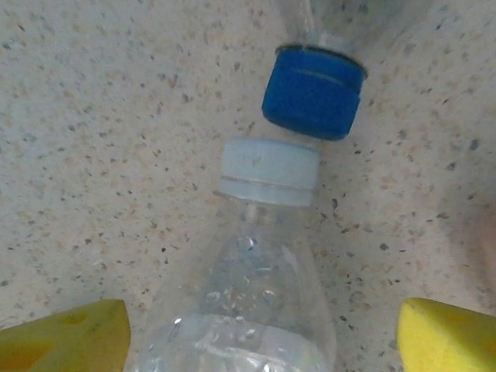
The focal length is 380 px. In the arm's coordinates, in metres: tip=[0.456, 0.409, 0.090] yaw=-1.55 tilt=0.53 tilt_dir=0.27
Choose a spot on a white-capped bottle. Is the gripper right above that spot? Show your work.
White-capped bottle: at (241, 304)
Where the gripper would land: (271, 299)
Error right in the picture ~ -0.009 m
Error up in the picture ~ -0.001 m
Picture right, in the arm's axes = (cos(yaw), sin(yaw)) = (cos(-1.55), sin(-1.55)) = (0.021, -1.000)
Picture up, in the arm's axes = (-sin(yaw), cos(yaw)) = (1.000, 0.021)
Move = error right * picture right + error up * picture up = -0.009 * (0.021, -1.000) + (-0.001) * (1.000, 0.021) = (-0.001, 0.009) m
Target = tip + move = (0.456, 0.409) + (-0.001, 0.009) = (0.455, 0.418) m
Distance to move = sqrt((-0.001)**2 + 0.009**2) = 0.009 m
Lined up (within 0.02 m)? 0.009 < 0.02, so yes
